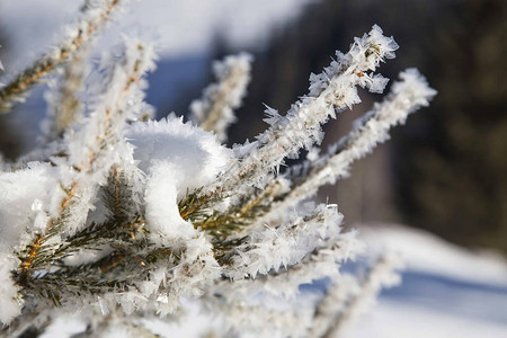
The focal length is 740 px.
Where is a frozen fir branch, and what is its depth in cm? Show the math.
Position in the image: (90, 153)
Edge pixels: (27, 273), (144, 45)
Apparent size = √((144 - 27)² + (273 - 45)²) = 256 px
Physical size ≈ 10.0 cm
Depth = focal length × physical size / apparent size = 740 × 10.0 / 256 = 28.9 cm
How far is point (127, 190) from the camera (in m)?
0.334
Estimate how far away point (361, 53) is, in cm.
30.6
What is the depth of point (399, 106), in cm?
38.1
